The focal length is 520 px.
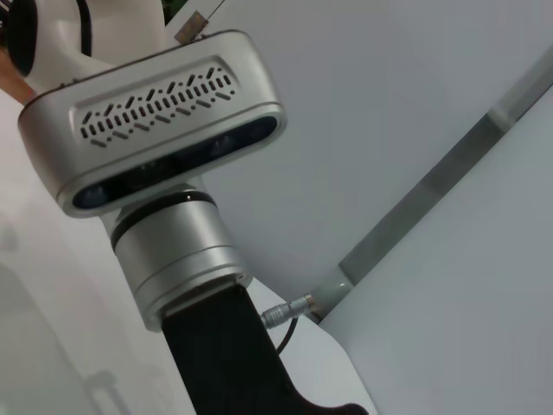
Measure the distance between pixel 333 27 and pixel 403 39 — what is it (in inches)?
4.32

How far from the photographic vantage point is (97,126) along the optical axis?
0.592ft

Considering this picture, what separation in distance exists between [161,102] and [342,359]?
2.004 feet

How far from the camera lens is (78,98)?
0.182 metres

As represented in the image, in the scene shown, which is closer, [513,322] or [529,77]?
[513,322]

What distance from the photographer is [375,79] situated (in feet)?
2.564

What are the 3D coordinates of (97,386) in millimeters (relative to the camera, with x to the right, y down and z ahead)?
(-97, 93, 276)

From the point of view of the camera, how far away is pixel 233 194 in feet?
2.629

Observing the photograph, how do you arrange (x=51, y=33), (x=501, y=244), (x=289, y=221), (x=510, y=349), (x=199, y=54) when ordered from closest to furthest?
(x=199, y=54)
(x=51, y=33)
(x=510, y=349)
(x=501, y=244)
(x=289, y=221)

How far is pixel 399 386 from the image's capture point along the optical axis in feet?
2.147

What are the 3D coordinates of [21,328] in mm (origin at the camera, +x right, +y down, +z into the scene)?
(-133, 61, 269)

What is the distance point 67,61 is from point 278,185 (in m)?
0.547

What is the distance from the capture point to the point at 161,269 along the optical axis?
224mm

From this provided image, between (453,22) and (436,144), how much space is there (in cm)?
19.0

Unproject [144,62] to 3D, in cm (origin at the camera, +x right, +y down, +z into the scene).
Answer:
(-4.9, -5.2, 18.8)

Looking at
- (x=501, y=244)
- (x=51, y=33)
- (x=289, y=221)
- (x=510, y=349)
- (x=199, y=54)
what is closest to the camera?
(x=199, y=54)

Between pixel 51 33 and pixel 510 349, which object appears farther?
pixel 510 349

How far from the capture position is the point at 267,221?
0.837m

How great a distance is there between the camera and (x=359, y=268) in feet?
2.999

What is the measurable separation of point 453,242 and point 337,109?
0.261 metres

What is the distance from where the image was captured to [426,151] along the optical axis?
866 mm

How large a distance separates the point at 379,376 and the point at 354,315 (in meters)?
0.159

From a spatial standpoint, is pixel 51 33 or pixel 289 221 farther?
pixel 289 221
